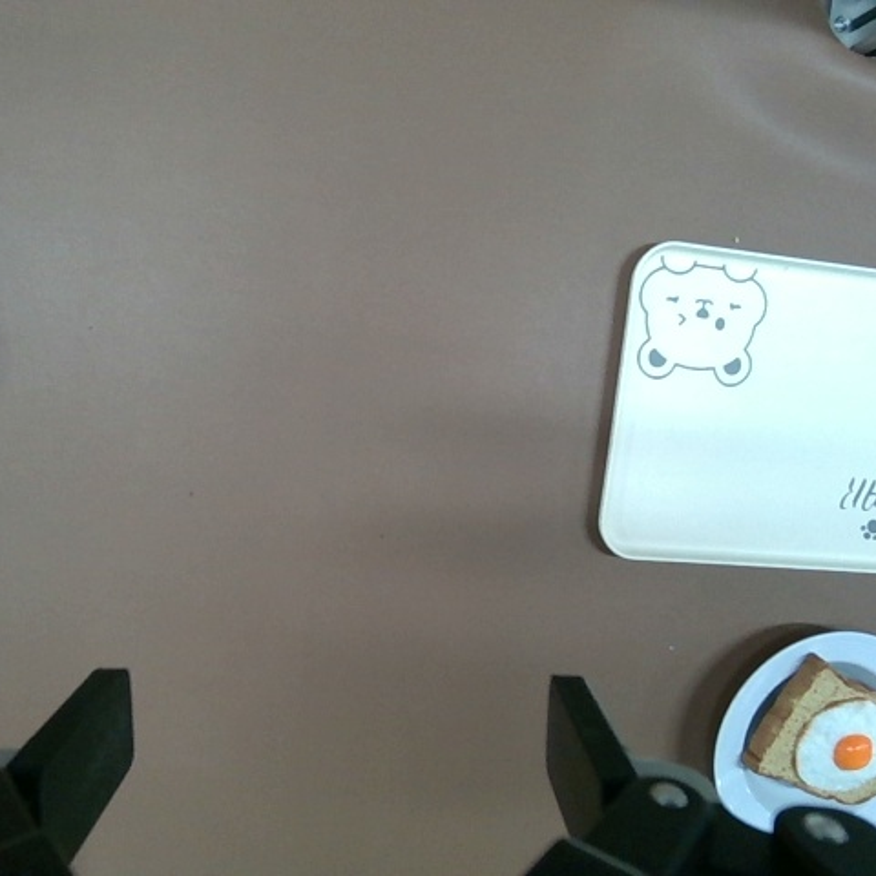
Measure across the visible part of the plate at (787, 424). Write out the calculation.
True size ≈ 26.8 cm
Edges: (780, 565), (797, 259)
Apparent size = √((797 - 780)² + (565 - 259)²) = 306 px
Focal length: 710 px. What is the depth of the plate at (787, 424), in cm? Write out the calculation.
Distance from the camera = focal length · true size / apparent size = 710 · 26.8 / 306 = 62.2 cm
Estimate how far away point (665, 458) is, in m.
0.604
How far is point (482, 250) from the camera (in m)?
0.563
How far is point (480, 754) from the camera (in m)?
0.620
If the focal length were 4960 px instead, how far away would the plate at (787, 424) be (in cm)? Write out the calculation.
Distance from the camera = focal length · true size / apparent size = 4960 · 26.8 / 306 = 434.4 cm
